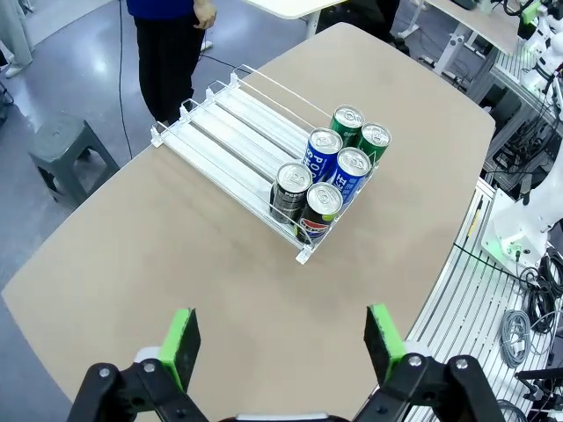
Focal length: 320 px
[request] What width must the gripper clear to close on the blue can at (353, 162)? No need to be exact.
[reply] 42 mm
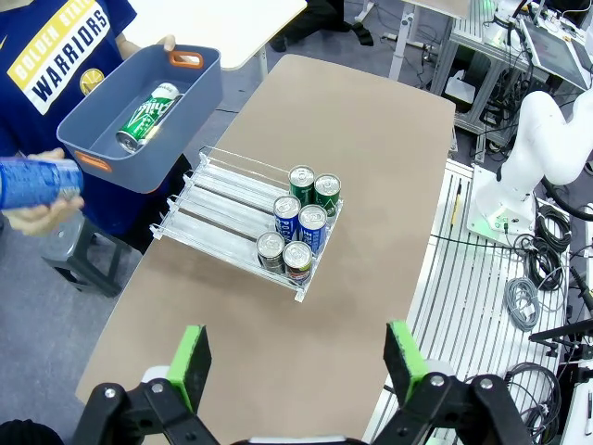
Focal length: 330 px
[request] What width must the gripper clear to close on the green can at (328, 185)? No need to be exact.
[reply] 44 mm
